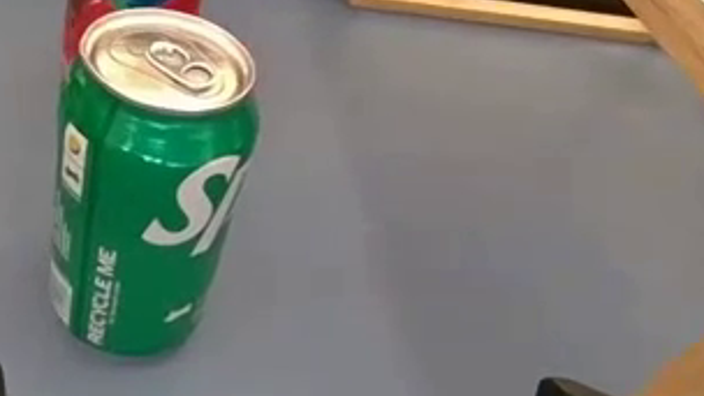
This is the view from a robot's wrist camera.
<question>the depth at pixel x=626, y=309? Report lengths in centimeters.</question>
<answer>41.0</answer>
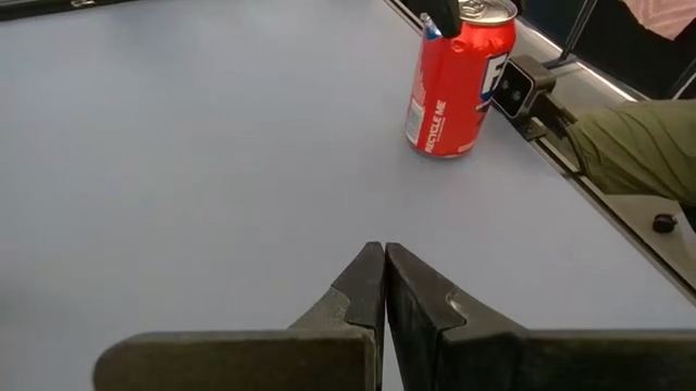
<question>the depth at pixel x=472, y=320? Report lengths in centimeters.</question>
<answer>6.0</answer>
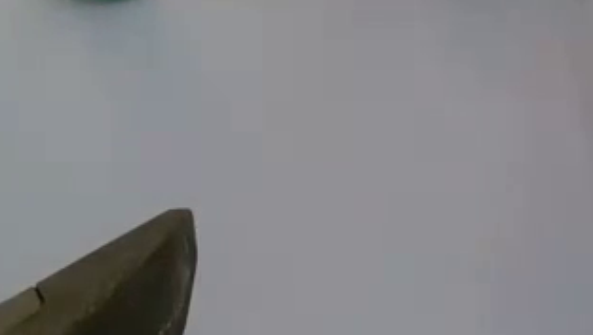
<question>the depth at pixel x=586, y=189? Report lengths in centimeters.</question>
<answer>34.6</answer>
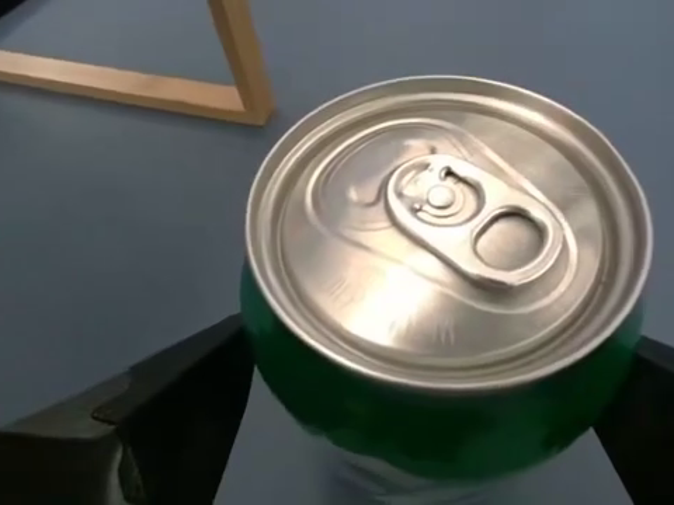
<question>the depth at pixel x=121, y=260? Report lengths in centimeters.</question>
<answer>22.0</answer>
